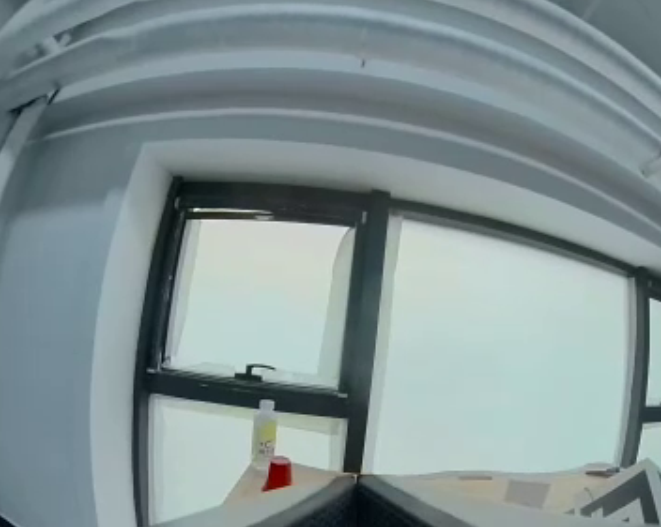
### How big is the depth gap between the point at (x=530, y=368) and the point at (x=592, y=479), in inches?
21.6 inches

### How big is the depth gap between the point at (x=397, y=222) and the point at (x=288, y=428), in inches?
10.7 inches

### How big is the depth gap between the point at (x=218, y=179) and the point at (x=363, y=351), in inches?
9.8 inches

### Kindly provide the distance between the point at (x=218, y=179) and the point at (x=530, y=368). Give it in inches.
65.9 inches

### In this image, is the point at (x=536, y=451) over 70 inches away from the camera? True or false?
False

